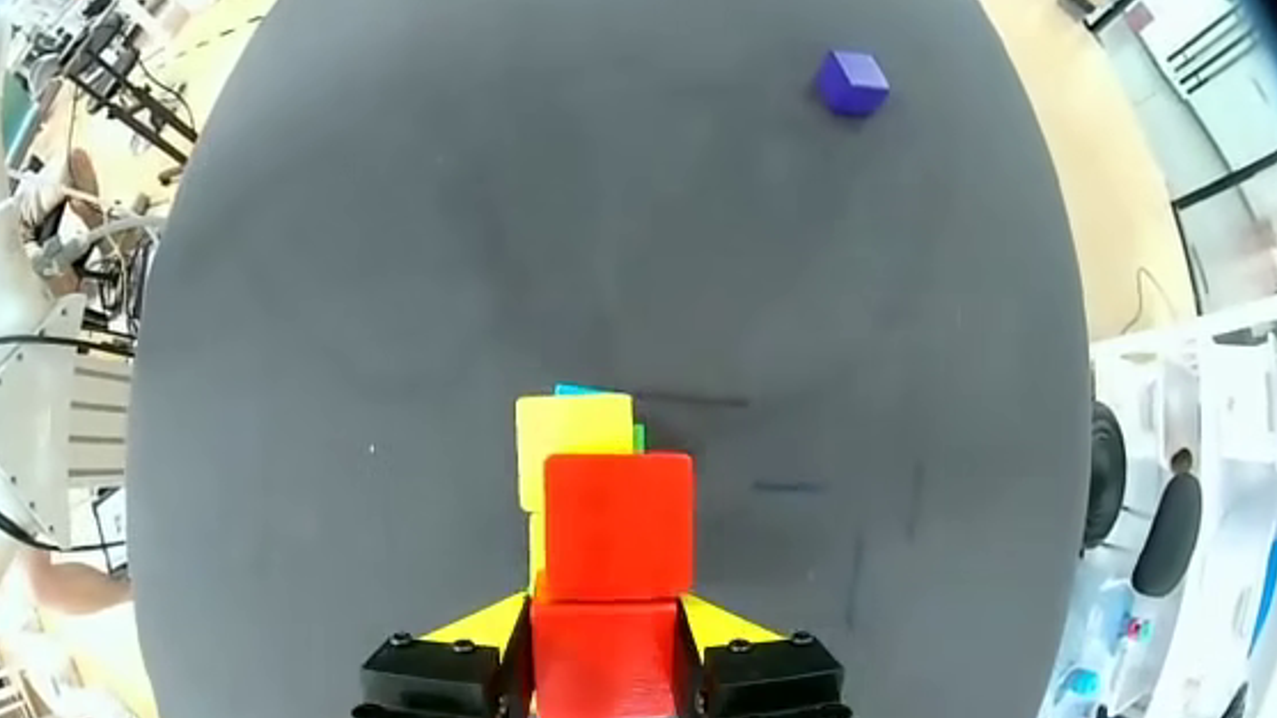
Picture-wise, is the purple cube located at (x=851, y=83) up or down from the topmost yellow cube located at (x=551, y=423)?
[A] up [B] down
A
Does the purple cube located at (x=851, y=83) appear to the left or to the right of the red cube located at (x=617, y=510) in the frame?
[A] left [B] right
B
The red cube located at (x=617, y=510) doesn't move, so does the purple cube located at (x=851, y=83) have to travel farther from the camera or closer to the camera to get to it?
[A] farther [B] closer
B
Against the purple cube located at (x=851, y=83) as a reference, what is the depth of the topmost yellow cube located at (x=551, y=423) relative to the camera? Pick farther or closer.
[A] farther [B] closer
B
To bring the purple cube located at (x=851, y=83) to the topmost yellow cube located at (x=551, y=423), is the motion to the right or to the left in the image?
[A] left [B] right
A
Is the width of the red cube located at (x=617, y=510) small enough for fingers that open to 1cm?
[A] Yes [B] No
B
Assuming the red cube located at (x=617, y=510) stays put, should the purple cube located at (x=851, y=83) be carried down or up in the picture to reach it?
[A] up [B] down
B
